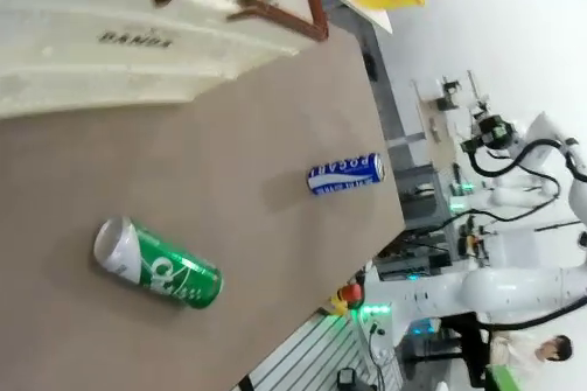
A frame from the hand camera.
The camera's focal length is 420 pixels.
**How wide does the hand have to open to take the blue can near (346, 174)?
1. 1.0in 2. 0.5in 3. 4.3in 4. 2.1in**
4

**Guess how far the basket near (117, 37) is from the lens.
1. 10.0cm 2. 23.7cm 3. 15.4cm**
2

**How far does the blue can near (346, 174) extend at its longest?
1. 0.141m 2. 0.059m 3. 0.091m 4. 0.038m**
1

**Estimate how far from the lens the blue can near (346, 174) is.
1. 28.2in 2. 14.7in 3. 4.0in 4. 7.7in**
1

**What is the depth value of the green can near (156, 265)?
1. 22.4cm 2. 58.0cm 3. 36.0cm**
3

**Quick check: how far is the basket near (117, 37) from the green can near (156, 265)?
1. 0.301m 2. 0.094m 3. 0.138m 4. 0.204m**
4

